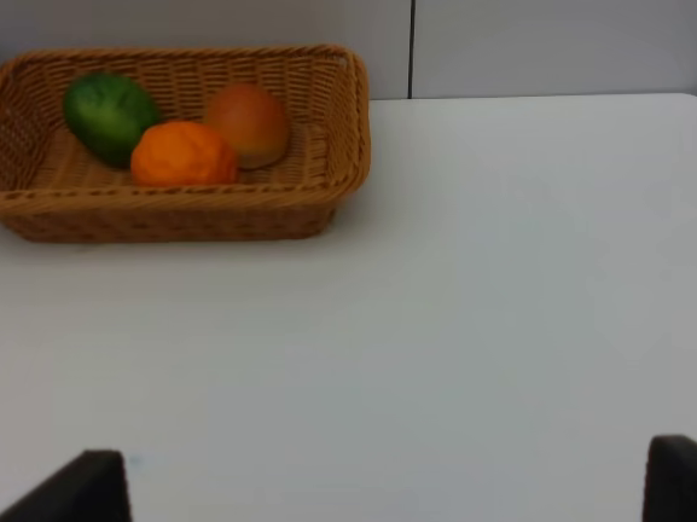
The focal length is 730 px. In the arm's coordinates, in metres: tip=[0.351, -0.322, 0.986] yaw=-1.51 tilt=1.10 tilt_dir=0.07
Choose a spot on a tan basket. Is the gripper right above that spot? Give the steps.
Tan basket: at (168, 216)
Spot straight below the gripper: below the image
Gap right in the image ≈ -0.143 m
Gap up in the image ≈ 0.318 m
Image right, in the arm's axes = (cos(yaw), sin(yaw)) = (cos(-1.51), sin(-1.51)) = (0.061, -0.998)
Image up, in the arm's axes = (-sin(yaw), cos(yaw)) = (0.998, 0.061)
Move = gap right · image right + gap up · image up = -0.143 · (0.061, -0.998) + 0.318 · (0.998, 0.061) = (0.309, 0.162) m
New position = tip + move = (0.351, -0.322) + (0.309, 0.162) = (0.660, -0.160) m
Length of the move = √(0.309² + 0.162²) = 0.349 m
Lined up (within 0.02 m)? 0.349 ≥ 0.02, so no
